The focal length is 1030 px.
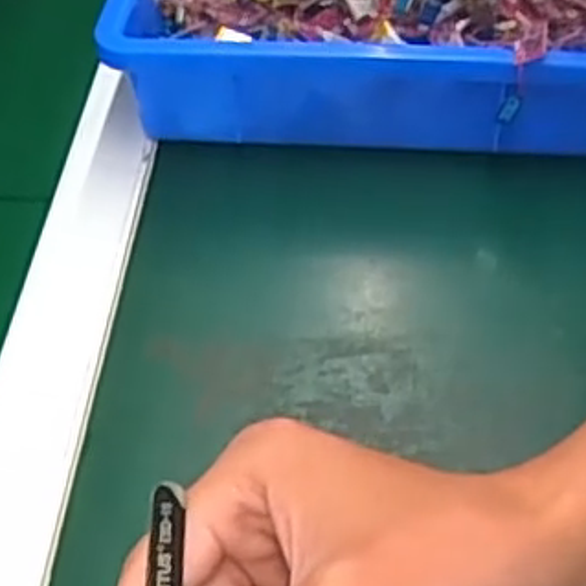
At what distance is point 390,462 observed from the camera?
298 millimetres

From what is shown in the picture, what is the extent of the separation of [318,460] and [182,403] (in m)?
0.125

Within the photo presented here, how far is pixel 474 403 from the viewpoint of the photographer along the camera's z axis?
1.324ft

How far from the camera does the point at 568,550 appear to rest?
28.2 cm

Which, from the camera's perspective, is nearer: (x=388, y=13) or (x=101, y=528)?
(x=101, y=528)

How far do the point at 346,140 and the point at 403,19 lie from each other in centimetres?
6.4

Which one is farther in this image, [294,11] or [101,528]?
[294,11]

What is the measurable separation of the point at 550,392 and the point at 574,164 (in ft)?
0.483

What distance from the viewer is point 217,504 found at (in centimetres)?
29.1

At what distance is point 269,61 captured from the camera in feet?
1.525

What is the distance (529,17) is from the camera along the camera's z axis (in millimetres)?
503

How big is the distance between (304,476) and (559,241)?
0.227 m

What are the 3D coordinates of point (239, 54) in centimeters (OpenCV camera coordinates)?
(-2.3, -10.7, 46.4)

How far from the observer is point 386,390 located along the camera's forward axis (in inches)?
16.12

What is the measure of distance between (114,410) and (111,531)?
0.180 ft

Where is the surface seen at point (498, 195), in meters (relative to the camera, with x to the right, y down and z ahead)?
(0.101, -0.048, 0.502)

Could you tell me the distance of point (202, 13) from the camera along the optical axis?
1.755ft

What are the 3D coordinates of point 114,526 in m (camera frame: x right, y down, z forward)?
(-0.061, 0.081, 0.366)

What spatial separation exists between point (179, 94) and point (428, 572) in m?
0.287

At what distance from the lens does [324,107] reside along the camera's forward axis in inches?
19.25
